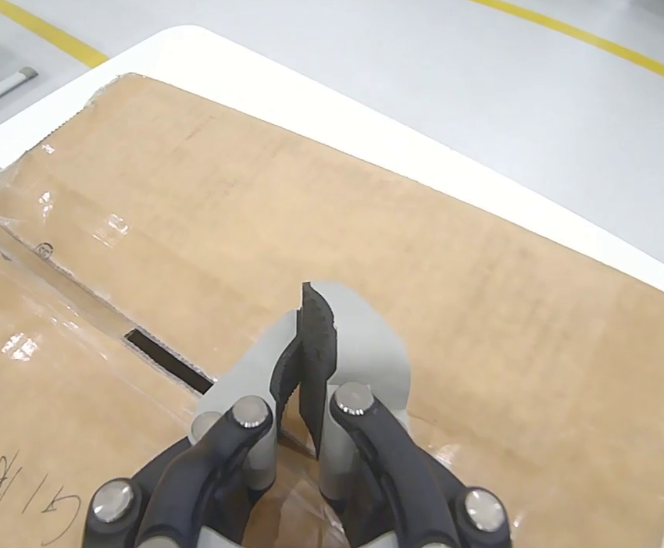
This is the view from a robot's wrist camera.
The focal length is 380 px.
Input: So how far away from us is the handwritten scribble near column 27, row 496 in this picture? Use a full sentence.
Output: The handwritten scribble near column 27, row 496 lies at roughly 10.3 cm from the camera.
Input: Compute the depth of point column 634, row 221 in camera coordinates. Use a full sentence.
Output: In camera coordinates, point column 634, row 221 has a depth of 117.9 cm.
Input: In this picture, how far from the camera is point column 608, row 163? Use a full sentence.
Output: Relative to the camera, point column 608, row 163 sits at a depth of 131.2 cm.
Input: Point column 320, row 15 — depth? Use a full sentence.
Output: The distance from the camera to point column 320, row 15 is 182.5 cm.
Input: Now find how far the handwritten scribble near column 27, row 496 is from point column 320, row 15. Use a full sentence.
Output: A string stretched from point column 320, row 15 to the handwritten scribble near column 27, row 496 would measure 214.0 cm.
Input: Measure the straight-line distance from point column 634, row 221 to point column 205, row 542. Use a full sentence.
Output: Measured point to point, point column 634, row 221 and point column 205, row 542 are 148.0 cm apart.
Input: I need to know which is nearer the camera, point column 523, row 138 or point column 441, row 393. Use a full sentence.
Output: Between point column 523, row 138 and point column 441, row 393, the one that comes first in depth is point column 441, row 393.
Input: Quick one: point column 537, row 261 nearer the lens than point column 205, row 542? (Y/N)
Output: N.
